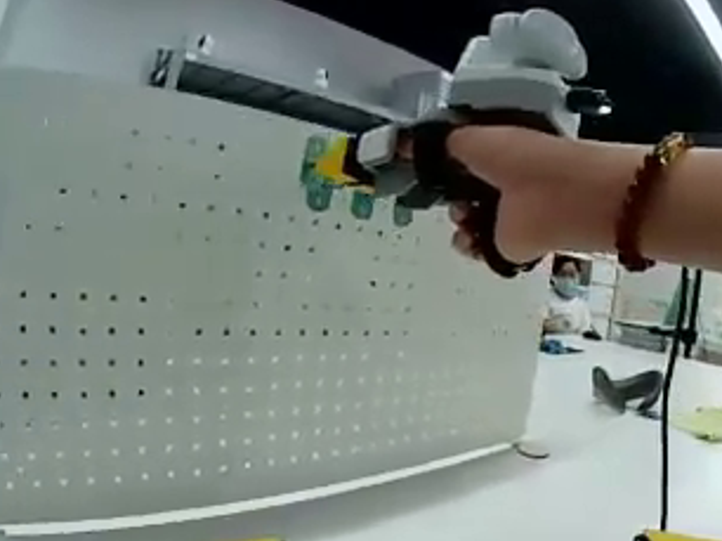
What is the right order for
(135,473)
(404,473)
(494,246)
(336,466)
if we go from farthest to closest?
(404,473) → (336,466) → (135,473) → (494,246)

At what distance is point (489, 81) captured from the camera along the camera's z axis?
25.9cm

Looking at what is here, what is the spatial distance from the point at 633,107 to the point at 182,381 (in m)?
5.206

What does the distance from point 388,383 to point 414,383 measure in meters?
0.040

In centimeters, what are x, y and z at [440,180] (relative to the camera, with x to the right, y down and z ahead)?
(4.6, -5.4, 29.4)

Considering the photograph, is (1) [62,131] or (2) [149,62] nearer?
(1) [62,131]

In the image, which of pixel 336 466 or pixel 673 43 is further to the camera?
pixel 673 43

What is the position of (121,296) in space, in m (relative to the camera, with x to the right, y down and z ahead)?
(-0.194, 0.017, 0.369)

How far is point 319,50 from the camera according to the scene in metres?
3.122

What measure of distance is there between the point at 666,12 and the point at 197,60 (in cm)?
302.4

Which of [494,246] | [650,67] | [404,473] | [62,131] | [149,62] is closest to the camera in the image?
[494,246]

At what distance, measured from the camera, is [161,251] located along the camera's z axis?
385mm

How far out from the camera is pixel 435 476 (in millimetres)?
572

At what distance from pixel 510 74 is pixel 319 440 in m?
0.391

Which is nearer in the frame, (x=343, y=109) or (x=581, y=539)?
(x=581, y=539)

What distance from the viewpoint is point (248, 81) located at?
2374mm

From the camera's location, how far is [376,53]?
3.383 metres

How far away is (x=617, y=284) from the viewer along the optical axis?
4790 millimetres

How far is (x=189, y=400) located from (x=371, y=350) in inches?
7.82

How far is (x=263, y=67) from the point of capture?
2910 millimetres

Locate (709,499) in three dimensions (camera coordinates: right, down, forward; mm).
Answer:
(447, 301, 486)

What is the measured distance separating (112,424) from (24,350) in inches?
3.81

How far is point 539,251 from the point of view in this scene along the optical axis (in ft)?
0.764
